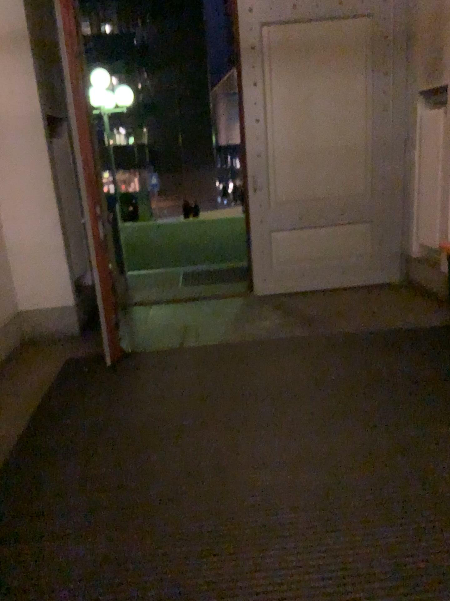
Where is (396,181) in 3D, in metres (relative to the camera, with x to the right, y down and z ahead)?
(1.67, -1.09, 4.87)

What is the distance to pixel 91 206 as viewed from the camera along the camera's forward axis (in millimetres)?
3414

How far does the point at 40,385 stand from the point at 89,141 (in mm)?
1713

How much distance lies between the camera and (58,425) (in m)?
2.99

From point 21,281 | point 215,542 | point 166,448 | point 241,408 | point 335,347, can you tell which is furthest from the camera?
point 21,281

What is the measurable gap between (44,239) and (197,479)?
2556mm

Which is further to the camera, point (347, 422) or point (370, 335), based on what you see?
point (370, 335)

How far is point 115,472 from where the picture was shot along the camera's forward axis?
2498 mm

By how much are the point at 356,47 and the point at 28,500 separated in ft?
14.4

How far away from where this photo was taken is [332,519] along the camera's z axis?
2.07 meters

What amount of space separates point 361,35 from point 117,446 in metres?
4.02

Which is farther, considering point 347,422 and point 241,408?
point 241,408

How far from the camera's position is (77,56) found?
323cm

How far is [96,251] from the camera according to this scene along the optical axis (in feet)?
11.4

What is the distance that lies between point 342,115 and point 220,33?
1.36 meters

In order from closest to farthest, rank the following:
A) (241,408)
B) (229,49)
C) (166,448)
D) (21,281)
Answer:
(166,448), (241,408), (21,281), (229,49)

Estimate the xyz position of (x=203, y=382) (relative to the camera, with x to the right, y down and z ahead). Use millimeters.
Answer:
(-135, 597, 3391)

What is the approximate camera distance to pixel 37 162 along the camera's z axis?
13.1 ft

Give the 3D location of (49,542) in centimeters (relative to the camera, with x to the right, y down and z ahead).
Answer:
(-72, 102, 207)

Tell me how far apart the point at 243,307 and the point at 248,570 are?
316 centimetres

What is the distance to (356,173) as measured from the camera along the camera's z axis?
4.84 meters

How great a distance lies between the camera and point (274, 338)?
4.08m
